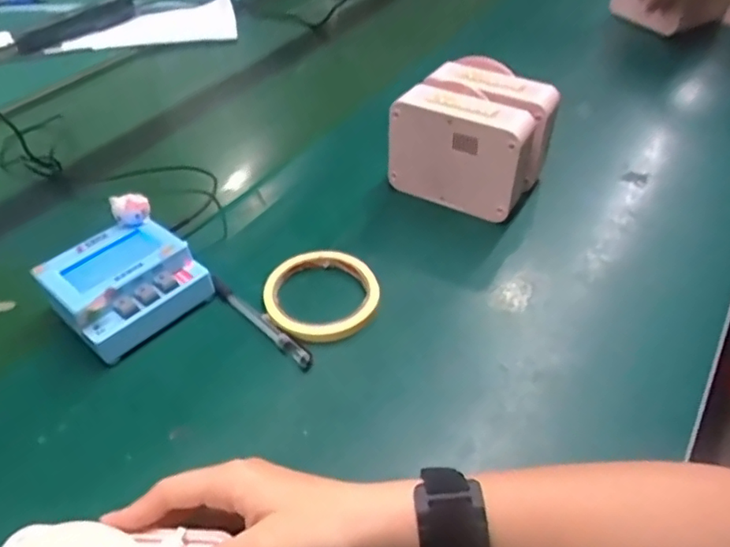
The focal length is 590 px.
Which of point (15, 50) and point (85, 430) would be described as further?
point (15, 50)

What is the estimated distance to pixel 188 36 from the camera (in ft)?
3.145

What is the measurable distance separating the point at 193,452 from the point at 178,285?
0.445ft

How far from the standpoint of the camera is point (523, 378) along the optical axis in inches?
16.78

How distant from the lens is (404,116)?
53.6 cm

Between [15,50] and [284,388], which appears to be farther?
[15,50]

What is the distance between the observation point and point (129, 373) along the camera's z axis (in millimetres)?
436

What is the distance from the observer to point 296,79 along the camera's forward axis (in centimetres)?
100.4

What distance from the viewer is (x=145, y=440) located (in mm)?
395

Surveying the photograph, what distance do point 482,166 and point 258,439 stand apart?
0.299 m

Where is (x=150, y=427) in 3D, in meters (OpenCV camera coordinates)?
(-0.148, 0.106, 0.402)

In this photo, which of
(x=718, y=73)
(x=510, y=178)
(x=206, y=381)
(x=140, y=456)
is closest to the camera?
(x=140, y=456)

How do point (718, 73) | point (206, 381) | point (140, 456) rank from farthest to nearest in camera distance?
point (718, 73), point (206, 381), point (140, 456)

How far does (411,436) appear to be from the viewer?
1.309 ft

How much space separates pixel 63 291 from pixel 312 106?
2.183 ft

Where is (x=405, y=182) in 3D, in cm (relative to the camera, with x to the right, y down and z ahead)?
(4.0, -9.0, 58.0)

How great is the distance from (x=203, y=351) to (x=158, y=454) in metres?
0.087

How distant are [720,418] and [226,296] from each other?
103.5cm

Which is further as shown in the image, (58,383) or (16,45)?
(16,45)

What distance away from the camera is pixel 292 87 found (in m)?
1.027

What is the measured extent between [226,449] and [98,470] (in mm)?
84

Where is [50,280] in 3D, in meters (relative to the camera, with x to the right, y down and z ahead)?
(-0.243, 0.005, 0.453)

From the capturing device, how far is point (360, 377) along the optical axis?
432 millimetres
